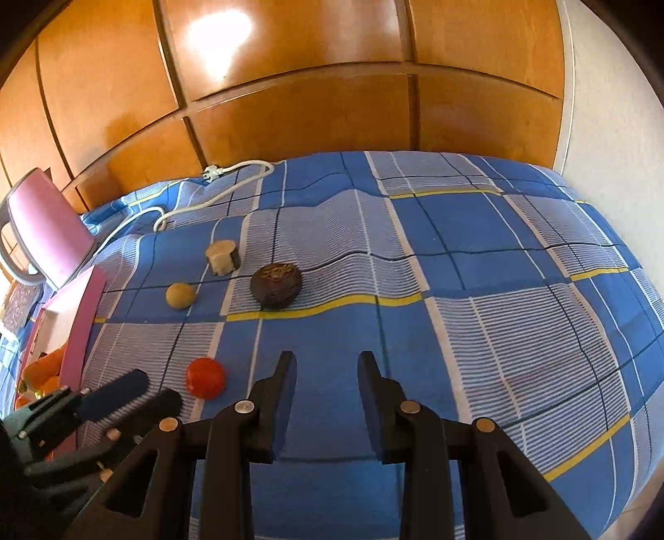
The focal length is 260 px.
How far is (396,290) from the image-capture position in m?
0.20

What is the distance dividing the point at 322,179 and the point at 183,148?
0.29 metres

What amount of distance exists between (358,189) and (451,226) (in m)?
0.12

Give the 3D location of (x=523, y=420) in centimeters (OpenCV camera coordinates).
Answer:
(12.4, 8.2, 10.9)

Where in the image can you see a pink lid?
[46,229]

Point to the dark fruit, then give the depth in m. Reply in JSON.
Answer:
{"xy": [275, 285], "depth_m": 0.193}

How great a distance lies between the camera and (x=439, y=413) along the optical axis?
127 mm

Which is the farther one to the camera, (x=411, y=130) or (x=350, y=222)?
(x=411, y=130)

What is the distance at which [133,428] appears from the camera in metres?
0.08

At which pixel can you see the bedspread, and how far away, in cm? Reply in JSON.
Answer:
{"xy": [477, 258], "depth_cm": 20.7}

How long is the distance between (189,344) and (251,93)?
0.39 m

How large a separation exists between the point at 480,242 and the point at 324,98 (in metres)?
0.33

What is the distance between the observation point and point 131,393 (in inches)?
4.69

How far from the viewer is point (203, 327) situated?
7.96 inches

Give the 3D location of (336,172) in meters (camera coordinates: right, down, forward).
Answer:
(0.014, -0.164, 0.330)

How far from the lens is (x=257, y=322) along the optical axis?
0.649 feet

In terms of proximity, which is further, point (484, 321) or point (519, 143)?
point (519, 143)

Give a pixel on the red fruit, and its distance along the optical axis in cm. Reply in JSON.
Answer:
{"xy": [206, 378], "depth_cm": 14.8}

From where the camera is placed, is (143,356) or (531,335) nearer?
(531,335)

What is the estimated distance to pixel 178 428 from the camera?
0.208 feet

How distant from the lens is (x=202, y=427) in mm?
70
